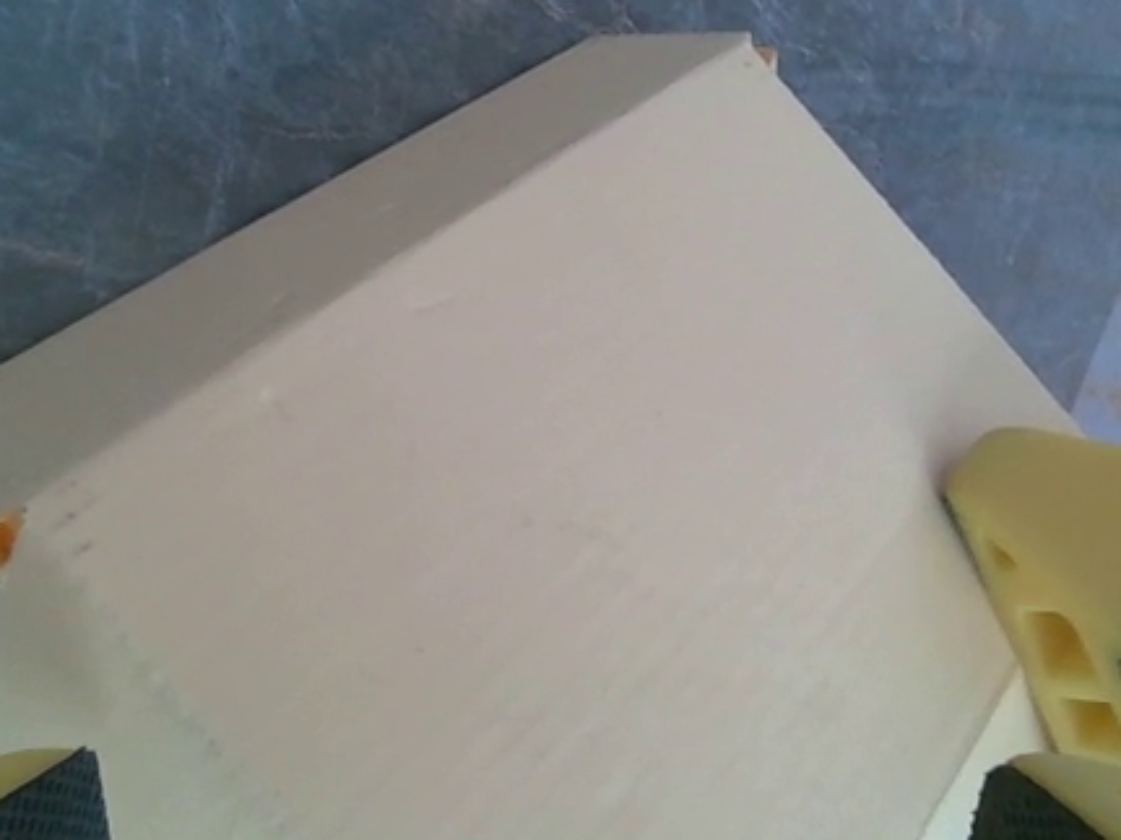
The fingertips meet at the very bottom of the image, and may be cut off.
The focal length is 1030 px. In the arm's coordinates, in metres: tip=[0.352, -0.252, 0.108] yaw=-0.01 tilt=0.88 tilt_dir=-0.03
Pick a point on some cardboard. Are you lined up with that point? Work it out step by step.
Cardboard: at (487, 581)
Where the gripper would land, going straight down: (341, 670)
Error right in the image ≈ 0.021 m
Error up in the image ≈ 0.001 m
Image right, in the arm's axes = (cos(yaw), sin(yaw)) = (cos(-0.01), sin(-0.01)) = (1.000, -0.010)
Image up, in the arm's axes = (-sin(yaw), cos(yaw)) = (0.010, 1.000)
Move = error right × image right + error up × image up = 0.021 × (1.000, -0.010) + 0.001 × (0.010, 1.000) = (0.021, 0.001) m
New position = tip + move = (0.352, -0.252) + (0.021, 0.001) = (0.373, -0.251) m
Distance to move = √(0.021² + 0.001²) = 0.021 m
Lined up (within 0.02 m)? 0.021 ≥ 0.02, so no
